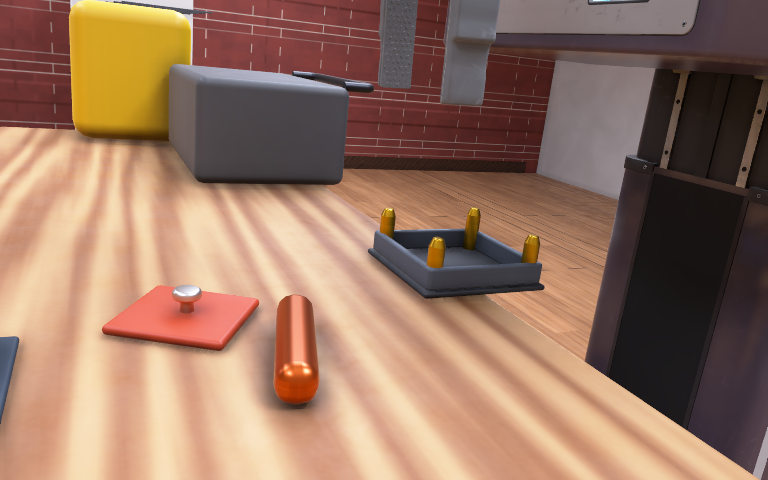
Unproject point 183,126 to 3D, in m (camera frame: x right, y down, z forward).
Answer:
(-0.333, -0.189, 1.032)

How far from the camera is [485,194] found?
17.051 feet

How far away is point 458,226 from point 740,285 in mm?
3394

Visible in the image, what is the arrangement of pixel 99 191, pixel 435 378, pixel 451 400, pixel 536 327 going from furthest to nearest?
pixel 536 327
pixel 99 191
pixel 435 378
pixel 451 400

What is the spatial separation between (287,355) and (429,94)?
18.545ft

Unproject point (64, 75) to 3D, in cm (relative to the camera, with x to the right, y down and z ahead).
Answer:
(-235.2, -121.1, 456.7)

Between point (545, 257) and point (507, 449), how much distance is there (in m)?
3.32

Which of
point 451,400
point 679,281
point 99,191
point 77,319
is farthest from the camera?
point 99,191

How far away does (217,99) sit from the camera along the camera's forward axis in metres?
0.91

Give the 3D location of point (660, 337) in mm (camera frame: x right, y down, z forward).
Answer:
(338, 119, 758)

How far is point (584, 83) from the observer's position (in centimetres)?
593.6

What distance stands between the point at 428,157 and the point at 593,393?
5.67 m

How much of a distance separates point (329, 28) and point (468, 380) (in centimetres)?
521.3

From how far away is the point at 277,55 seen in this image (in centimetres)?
515.2

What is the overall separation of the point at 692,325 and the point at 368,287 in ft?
1.30

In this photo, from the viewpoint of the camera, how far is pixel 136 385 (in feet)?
1.26

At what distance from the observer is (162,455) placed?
0.32 m

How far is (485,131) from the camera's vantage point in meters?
6.20

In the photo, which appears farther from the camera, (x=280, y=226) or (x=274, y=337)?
(x=280, y=226)

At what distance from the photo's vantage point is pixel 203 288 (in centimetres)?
54.5

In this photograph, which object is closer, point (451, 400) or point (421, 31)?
point (451, 400)

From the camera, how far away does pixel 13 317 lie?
1.492 ft

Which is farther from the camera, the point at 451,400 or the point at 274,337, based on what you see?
the point at 274,337
